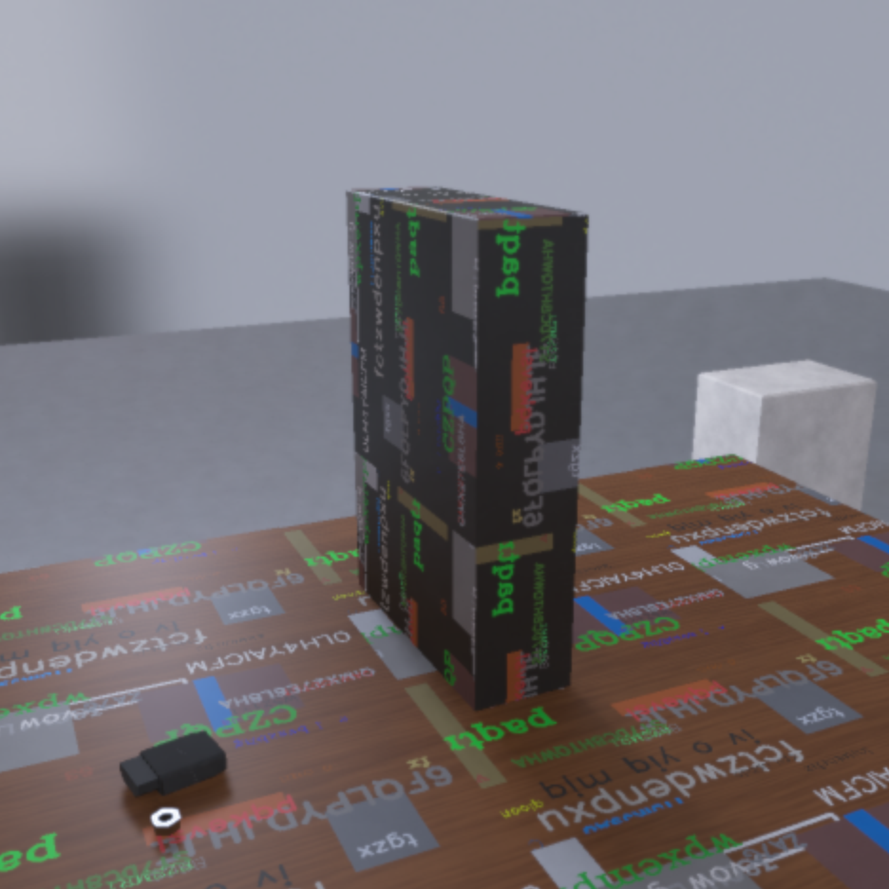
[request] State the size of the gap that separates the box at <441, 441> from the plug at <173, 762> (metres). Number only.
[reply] 0.11
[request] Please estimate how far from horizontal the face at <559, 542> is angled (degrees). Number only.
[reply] 90
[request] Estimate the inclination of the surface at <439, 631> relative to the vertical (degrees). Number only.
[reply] 0
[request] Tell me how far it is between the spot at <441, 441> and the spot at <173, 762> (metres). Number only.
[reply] 0.18
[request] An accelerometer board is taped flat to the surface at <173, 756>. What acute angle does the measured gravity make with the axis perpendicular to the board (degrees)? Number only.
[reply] 0
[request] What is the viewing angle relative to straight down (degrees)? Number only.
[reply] 72
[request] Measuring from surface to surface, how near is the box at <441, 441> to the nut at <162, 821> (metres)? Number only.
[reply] 0.14
